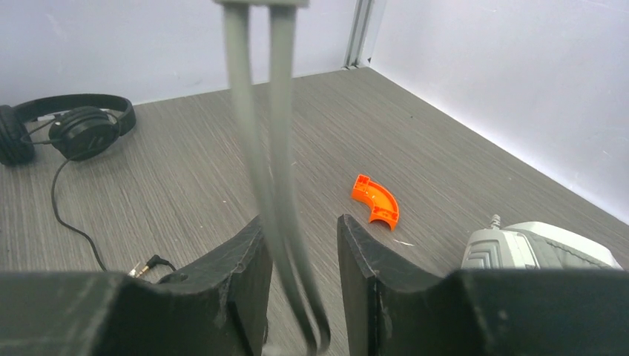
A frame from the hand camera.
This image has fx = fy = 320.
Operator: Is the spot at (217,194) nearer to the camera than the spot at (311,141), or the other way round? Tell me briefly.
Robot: The closer one is the spot at (217,194).
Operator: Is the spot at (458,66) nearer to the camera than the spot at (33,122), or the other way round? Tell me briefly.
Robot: The closer one is the spot at (33,122).
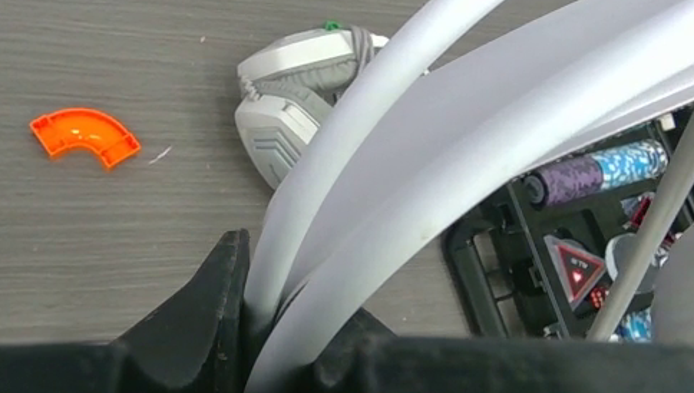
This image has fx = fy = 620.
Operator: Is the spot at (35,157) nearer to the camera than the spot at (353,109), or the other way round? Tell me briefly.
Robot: The closer one is the spot at (353,109).
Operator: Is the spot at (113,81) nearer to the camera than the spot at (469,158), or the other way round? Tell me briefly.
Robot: The closer one is the spot at (469,158).
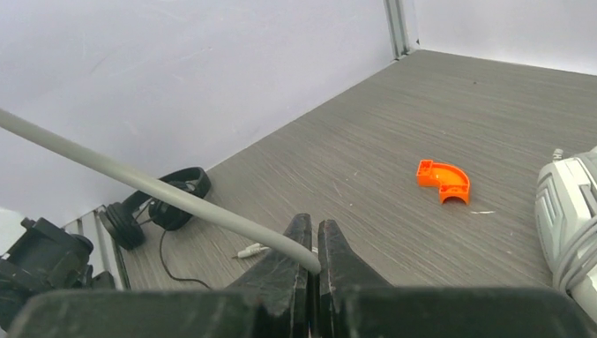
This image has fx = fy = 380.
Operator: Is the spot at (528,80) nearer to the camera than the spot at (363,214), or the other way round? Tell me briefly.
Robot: The closer one is the spot at (363,214).
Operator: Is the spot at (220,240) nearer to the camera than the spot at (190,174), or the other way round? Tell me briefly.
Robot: The closer one is the spot at (220,240).
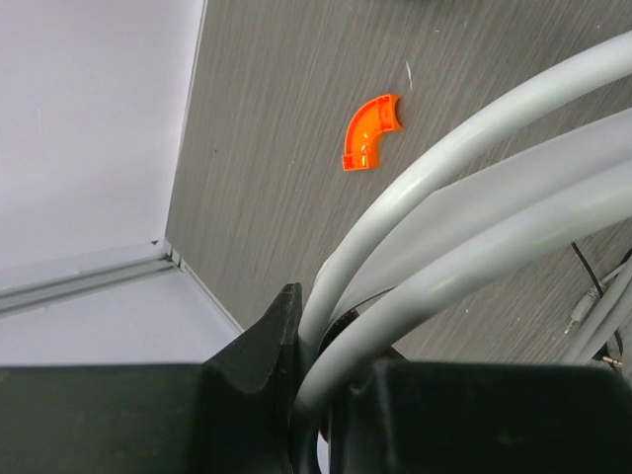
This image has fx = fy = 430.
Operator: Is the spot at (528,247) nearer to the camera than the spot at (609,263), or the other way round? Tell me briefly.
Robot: The closer one is the spot at (528,247).
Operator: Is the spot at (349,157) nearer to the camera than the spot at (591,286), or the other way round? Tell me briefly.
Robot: The closer one is the spot at (591,286).
